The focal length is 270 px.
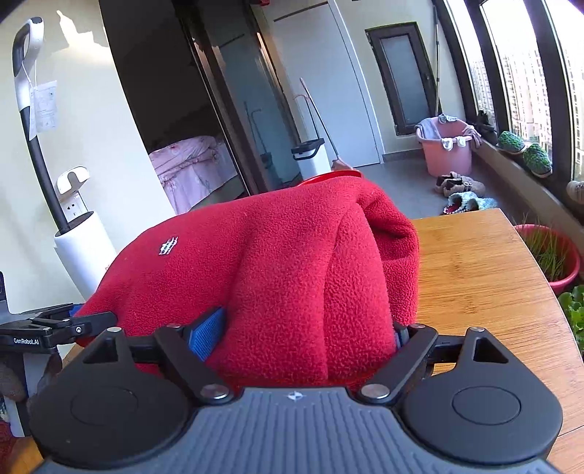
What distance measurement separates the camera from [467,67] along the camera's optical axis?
140.5 centimetres

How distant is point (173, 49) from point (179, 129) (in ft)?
2.063

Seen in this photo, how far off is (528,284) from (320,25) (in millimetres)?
2380

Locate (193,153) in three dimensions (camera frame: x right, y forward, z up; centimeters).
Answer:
(-73.2, 179.0, 69.1)

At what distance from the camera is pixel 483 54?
3.231 ft

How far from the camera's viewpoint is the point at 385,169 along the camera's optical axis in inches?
80.49

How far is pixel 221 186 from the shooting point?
220.1 centimetres

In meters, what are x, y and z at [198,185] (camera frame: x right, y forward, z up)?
(-0.719, 1.904, 0.476)

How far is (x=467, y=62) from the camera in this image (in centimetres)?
138.5

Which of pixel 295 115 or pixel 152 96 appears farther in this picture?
pixel 295 115

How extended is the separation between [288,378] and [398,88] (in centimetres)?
236.8

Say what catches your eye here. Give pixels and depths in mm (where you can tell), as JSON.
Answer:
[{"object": "wooden table", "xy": [475, 277], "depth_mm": 198}, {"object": "pink tub", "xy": [448, 163], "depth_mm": 1456}, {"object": "red plant pot", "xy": [551, 251]}]

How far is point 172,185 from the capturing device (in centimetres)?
168.0

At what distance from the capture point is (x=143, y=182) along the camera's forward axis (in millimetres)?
799

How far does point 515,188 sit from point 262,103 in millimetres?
1943

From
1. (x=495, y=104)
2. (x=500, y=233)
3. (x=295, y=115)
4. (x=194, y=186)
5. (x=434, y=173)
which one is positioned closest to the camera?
(x=500, y=233)

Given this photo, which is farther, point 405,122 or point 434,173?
point 405,122

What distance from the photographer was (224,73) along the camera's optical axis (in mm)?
1341
